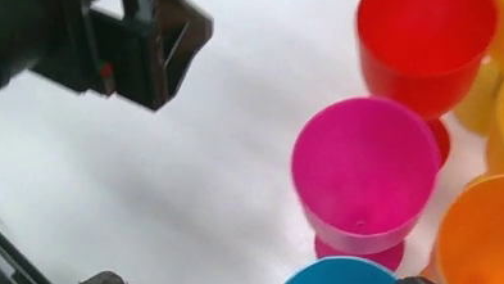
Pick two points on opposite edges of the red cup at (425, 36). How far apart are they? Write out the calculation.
True size ≈ 8.3 cm
Endpoints: (359, 4), (480, 62)
Size in the image = sqrt((480 - 359)^2 + (62 - 4)^2) = 134 px
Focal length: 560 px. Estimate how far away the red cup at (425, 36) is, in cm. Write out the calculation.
Distance = focal length * true size / size in the image = 560 * 8.3 / 134 = 34.7 cm
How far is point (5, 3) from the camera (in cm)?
25.2
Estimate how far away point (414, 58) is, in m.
0.38
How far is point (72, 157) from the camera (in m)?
0.53
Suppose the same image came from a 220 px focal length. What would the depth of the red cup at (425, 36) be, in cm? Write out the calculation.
Distance = focal length * true size / size in the image = 220 * 8.3 / 134 = 13.6 cm
